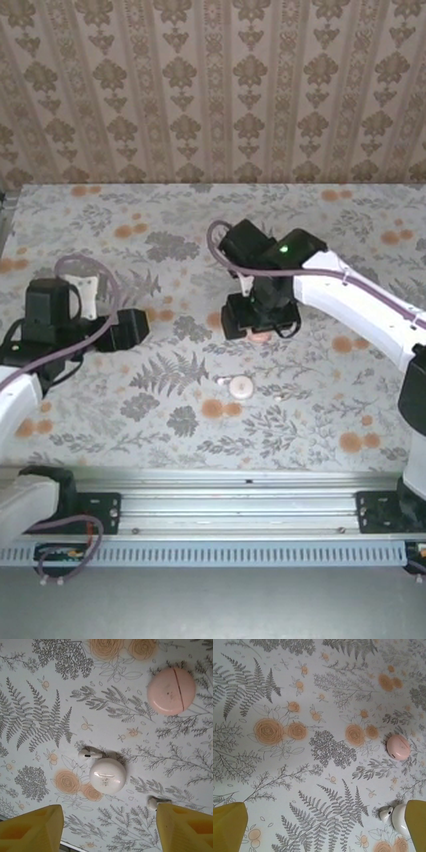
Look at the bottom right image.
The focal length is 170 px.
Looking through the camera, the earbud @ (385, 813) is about 27.0 centimeters away.
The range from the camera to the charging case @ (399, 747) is 31.4 centimeters.
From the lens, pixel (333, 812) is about 24.7 centimeters away.
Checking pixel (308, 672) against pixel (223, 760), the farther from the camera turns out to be pixel (308, 672).
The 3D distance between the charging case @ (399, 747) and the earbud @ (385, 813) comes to 12.0 centimeters.
